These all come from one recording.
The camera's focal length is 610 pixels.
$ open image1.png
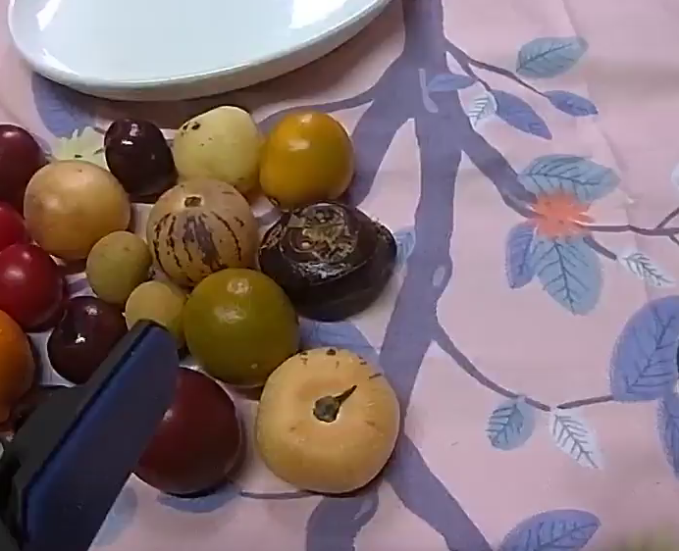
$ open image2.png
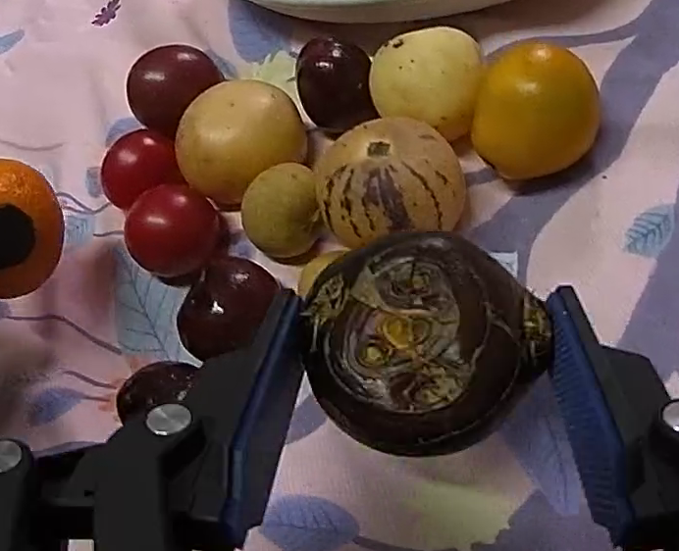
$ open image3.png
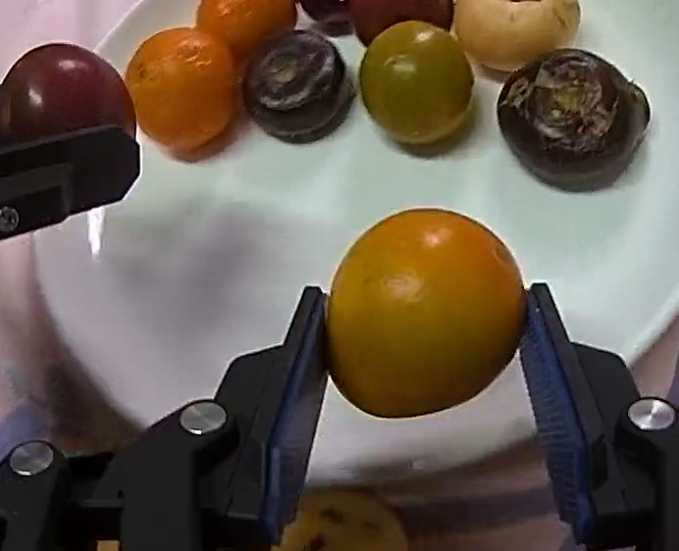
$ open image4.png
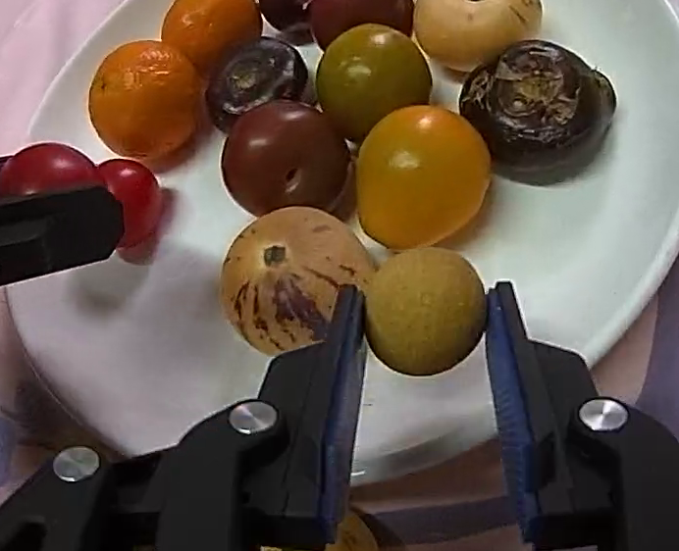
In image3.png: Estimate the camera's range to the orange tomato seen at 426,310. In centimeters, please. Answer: Around 10.5 centimetres.
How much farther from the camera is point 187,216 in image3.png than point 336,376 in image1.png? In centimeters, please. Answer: 4.1 centimetres.
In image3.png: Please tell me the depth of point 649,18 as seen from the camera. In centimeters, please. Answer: Around 18.2 centimetres.
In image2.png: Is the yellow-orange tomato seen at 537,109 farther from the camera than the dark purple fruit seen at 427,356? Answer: Yes.
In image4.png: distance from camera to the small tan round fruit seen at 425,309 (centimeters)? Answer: Around 11.4 centimetres.
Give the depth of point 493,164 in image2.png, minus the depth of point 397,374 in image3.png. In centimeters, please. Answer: 6.0 centimetres.
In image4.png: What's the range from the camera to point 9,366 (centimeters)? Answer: Around 21.6 centimetres.
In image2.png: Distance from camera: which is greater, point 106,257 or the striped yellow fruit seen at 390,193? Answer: Point 106,257.
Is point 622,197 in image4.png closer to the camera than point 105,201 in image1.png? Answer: Yes.
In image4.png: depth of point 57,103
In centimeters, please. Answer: Around 23.9 centimetres.
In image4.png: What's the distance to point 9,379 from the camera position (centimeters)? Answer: Around 21.3 centimetres.
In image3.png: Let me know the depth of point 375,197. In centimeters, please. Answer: Around 20.4 centimetres.
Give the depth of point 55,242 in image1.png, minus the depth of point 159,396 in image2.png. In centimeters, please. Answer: 6.3 centimetres.
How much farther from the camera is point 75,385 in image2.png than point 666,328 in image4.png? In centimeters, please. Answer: 3.5 centimetres.
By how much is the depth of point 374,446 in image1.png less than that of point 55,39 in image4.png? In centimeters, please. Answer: 15.4 centimetres.
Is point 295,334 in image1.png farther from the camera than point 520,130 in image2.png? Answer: Yes.
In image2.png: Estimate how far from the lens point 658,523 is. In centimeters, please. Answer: Around 6.6 centimetres.
